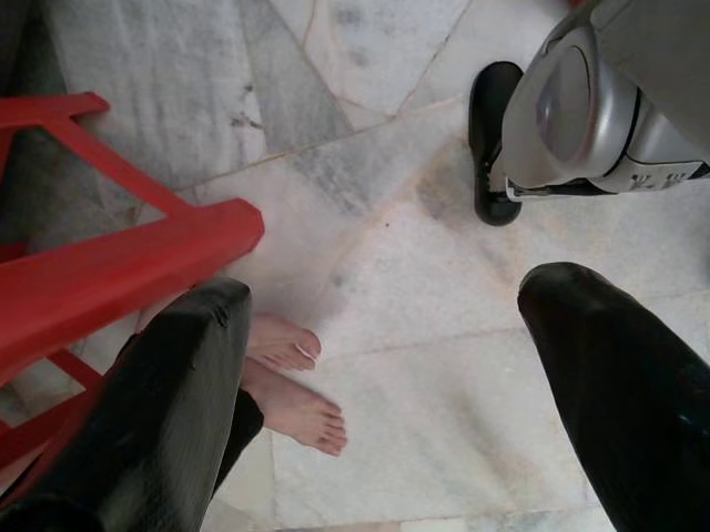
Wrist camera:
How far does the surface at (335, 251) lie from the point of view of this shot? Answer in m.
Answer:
~0.625 m
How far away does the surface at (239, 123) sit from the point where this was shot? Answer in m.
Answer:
~0.597 m
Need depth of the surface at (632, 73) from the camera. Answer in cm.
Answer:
~17.8 cm
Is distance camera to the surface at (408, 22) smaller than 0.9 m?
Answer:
yes
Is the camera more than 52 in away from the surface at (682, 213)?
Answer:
no
